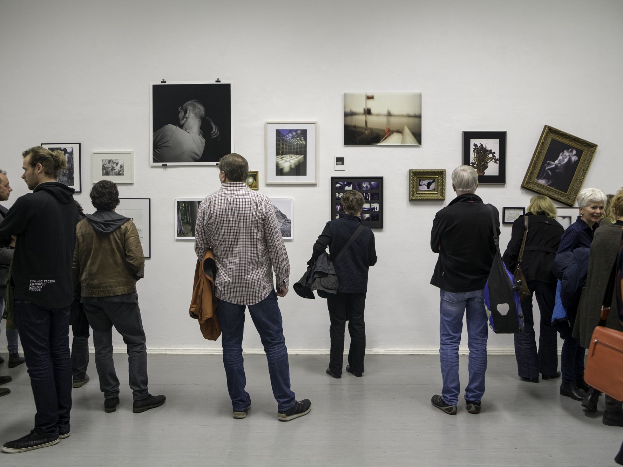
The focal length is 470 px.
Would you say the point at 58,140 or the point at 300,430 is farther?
the point at 58,140

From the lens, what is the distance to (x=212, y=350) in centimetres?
503

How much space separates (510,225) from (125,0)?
4712 millimetres

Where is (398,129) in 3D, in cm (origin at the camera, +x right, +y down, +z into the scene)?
(91, -109, 498)

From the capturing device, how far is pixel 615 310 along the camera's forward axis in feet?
10.0

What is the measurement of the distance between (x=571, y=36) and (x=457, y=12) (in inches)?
47.4

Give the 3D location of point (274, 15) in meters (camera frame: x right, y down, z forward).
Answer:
(-0.39, -2.28, 4.95)

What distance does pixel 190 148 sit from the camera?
500cm

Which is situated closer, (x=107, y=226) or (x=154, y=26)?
(x=107, y=226)

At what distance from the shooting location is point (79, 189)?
5030 mm

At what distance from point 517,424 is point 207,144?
3785 mm

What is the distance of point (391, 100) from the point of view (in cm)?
497

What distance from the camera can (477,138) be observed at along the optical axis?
497 cm

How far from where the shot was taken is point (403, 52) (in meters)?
4.97

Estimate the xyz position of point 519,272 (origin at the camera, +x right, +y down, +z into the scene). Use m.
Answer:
(1.70, 0.32, 3.92)

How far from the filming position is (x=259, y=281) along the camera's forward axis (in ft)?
10.5

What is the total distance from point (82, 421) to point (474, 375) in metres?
2.85

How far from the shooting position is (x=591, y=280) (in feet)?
10.8

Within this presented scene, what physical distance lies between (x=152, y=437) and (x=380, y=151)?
3.41 m

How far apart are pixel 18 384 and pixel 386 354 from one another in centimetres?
347
